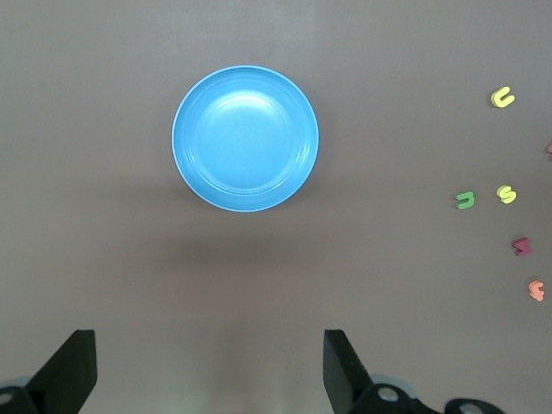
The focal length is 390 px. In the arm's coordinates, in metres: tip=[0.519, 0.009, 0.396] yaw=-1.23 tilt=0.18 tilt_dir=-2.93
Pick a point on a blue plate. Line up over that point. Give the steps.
Blue plate: at (246, 129)
Where the gripper would land: (233, 163)
Gap right in the picture ≈ 0.020 m
Gap up in the picture ≈ 0.046 m
Picture right, in the arm's axes = (cos(yaw), sin(yaw)) = (cos(-1.23), sin(-1.23)) = (0.334, -0.942)
Picture up, in the arm's axes = (-sin(yaw), cos(yaw)) = (0.942, 0.334)
Move = gap right × picture right + gap up × picture up = 0.020 × (0.334, -0.942) + 0.046 × (0.942, 0.334) = (0.050, -0.003) m
New position = tip + move = (0.519, 0.009) + (0.050, -0.003) = (0.569, 0.006) m
Length of the move = √(0.050² + (-0.003)²) = 0.050 m
Lined up before moving (within 0.02 m)? 0.050 ≥ 0.02, so no
